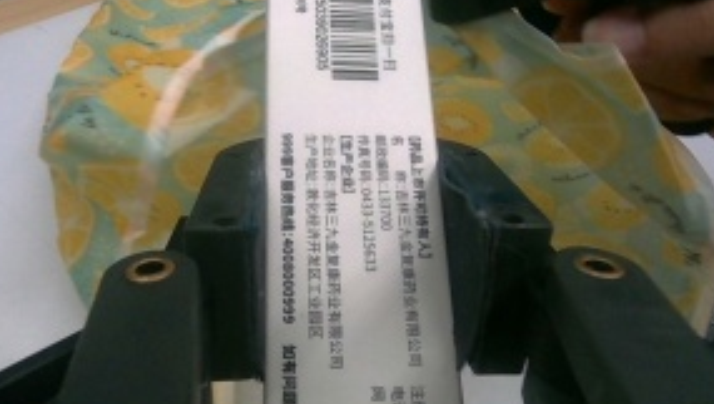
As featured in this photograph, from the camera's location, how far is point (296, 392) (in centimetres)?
8.4

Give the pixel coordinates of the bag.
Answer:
[126,109]

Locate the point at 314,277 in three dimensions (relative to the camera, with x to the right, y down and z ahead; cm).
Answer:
(-0.7, 1.2, 8.7)

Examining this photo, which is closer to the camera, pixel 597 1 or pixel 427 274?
pixel 427 274

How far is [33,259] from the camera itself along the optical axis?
25.8cm

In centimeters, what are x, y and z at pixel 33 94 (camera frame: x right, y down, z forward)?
(-21.6, -7.2, 35.0)

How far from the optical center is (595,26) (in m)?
0.193

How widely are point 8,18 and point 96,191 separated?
0.307 metres

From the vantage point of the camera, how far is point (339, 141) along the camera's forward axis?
0.302 ft

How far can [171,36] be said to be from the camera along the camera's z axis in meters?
0.412

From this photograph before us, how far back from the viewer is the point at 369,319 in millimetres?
88

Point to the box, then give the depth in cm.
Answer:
(346, 71), 9.9 cm

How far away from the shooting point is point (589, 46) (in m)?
0.190

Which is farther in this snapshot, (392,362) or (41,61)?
(41,61)

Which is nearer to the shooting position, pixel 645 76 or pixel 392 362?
pixel 392 362

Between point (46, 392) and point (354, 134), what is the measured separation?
0.196 feet

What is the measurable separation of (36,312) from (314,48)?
212 mm

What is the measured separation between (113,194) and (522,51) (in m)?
0.177

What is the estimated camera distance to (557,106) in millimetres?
208
